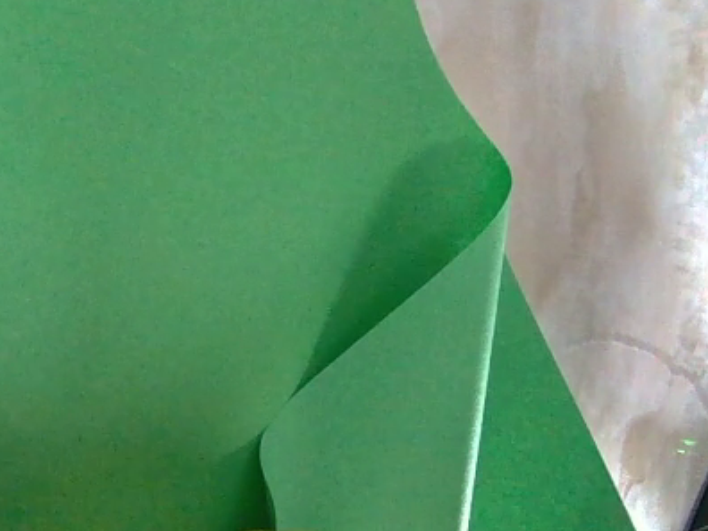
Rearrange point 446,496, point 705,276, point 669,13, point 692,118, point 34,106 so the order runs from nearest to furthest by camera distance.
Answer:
point 34,106, point 446,496, point 669,13, point 692,118, point 705,276

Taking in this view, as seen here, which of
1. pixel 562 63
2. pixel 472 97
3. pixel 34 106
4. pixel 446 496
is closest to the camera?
pixel 34 106

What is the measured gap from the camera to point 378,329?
0.356ft

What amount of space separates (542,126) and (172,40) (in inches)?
3.89

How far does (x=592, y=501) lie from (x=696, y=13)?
163 millimetres

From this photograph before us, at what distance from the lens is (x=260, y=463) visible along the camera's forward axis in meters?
0.094

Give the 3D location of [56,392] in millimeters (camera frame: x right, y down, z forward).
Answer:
(-31, 13, 69)

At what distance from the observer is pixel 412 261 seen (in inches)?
4.72

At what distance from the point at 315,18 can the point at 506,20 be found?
0.056m

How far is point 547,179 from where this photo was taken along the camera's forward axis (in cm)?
16.1

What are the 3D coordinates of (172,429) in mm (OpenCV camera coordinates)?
(-22, 20, 82)

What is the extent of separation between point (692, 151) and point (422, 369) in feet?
0.605

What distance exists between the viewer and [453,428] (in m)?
0.113

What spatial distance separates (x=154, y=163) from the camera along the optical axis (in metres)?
0.077

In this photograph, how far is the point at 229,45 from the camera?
0.085 m

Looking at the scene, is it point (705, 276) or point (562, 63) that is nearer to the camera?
point (562, 63)

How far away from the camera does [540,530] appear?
15.5cm

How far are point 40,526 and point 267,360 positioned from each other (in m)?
0.036

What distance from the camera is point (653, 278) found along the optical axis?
0.231 metres

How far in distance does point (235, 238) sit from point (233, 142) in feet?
0.039

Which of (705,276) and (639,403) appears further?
(705,276)

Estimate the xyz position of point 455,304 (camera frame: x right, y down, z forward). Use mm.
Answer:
(16, 7, 118)

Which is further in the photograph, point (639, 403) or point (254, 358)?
point (639, 403)
